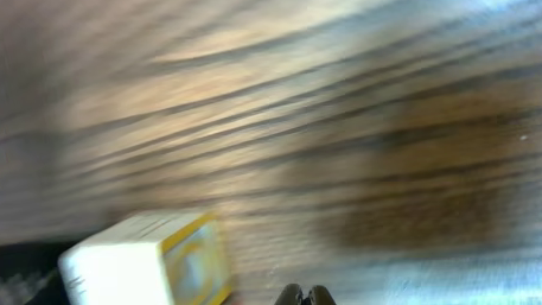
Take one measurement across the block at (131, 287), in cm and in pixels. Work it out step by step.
True size ≈ 5.0 cm
Edges: (69, 301), (227, 266)
Size in pixels = √((227 - 69)² + (301 - 266)²) = 162 px
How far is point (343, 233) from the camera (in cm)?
10.9
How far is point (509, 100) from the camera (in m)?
0.09
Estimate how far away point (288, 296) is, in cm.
8.5
